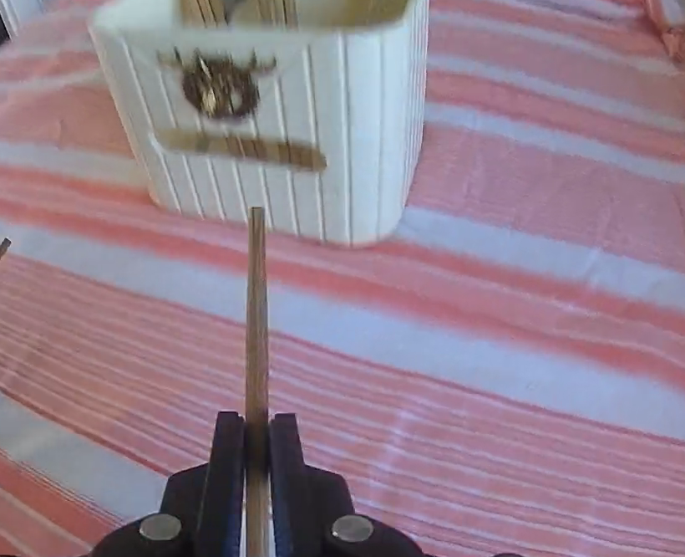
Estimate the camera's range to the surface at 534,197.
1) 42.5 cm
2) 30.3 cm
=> 2
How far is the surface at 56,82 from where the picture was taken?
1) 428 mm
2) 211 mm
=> 1
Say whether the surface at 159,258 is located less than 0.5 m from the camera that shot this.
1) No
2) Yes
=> 2
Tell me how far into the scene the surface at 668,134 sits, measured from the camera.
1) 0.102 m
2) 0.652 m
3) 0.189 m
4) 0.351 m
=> 4
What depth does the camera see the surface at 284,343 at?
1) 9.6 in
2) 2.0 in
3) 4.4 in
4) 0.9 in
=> 1
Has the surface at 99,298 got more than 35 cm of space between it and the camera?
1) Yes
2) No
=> 2
